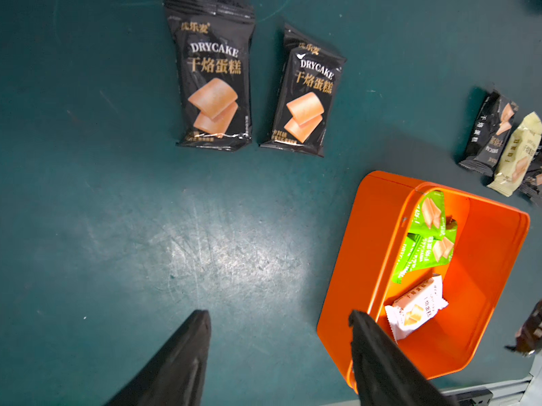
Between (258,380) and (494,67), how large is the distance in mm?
389

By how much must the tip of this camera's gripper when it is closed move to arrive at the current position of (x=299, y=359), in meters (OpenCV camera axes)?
(0.027, 0.107, 0.148)

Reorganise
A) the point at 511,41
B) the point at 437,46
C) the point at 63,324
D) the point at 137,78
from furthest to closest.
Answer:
the point at 511,41
the point at 437,46
the point at 63,324
the point at 137,78

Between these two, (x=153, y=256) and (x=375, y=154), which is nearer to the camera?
(x=153, y=256)

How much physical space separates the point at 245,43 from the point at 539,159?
0.394 meters

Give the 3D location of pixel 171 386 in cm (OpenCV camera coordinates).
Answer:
(-2.6, 4.6, 6.3)

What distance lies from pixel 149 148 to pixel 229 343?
0.548 feet

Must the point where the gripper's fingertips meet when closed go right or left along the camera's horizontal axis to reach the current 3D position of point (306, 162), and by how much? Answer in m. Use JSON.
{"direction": "right", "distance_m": 0.025}

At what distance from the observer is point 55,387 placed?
0.553 ft

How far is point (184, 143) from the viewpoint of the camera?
5.58 inches

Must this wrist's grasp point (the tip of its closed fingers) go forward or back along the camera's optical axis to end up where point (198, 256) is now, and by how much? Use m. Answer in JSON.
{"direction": "forward", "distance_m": 0.081}

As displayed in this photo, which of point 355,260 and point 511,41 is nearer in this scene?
point 355,260

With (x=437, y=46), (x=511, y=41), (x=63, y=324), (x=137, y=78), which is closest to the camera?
(x=137, y=78)

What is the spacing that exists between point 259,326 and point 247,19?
0.739ft

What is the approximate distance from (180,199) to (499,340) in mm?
594

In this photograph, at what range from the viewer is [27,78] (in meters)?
0.121

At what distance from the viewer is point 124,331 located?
0.571 feet

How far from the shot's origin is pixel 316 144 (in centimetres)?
16.9

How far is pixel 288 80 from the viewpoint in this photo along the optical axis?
0.149m

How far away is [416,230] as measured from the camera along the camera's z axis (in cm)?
21.1

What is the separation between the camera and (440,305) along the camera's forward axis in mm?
281

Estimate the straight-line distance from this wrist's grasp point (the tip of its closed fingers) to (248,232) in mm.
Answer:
95

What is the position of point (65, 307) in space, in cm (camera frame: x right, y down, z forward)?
(-13.4, 6.4, 15.7)

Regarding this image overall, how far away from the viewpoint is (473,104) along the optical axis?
0.756 ft

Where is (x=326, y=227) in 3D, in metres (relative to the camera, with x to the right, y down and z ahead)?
(0.051, 0.021, 0.210)

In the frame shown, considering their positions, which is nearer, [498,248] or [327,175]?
[327,175]

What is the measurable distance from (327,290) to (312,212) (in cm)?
8.5
